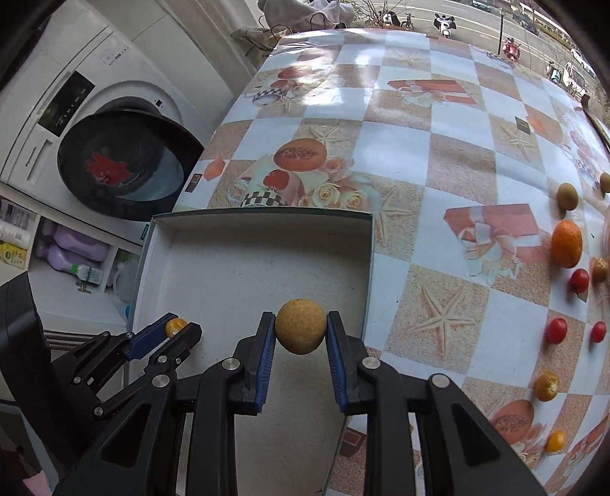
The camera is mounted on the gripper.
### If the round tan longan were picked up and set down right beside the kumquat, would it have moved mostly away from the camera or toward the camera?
away from the camera

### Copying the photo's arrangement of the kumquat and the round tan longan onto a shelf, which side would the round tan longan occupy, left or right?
right

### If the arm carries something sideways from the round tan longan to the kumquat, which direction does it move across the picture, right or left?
left

